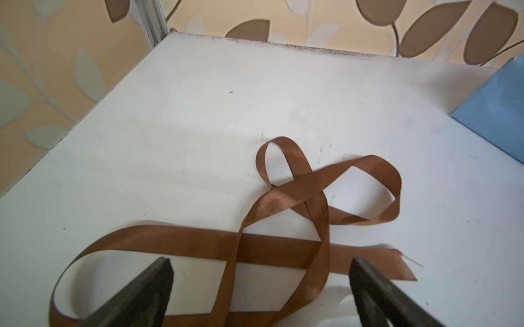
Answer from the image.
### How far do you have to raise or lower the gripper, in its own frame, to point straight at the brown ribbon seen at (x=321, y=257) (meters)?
down 0.041 m

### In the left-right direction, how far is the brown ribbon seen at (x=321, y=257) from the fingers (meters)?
right 0.047 m

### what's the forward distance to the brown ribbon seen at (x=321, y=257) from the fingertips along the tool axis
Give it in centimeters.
roughly 3.6 cm

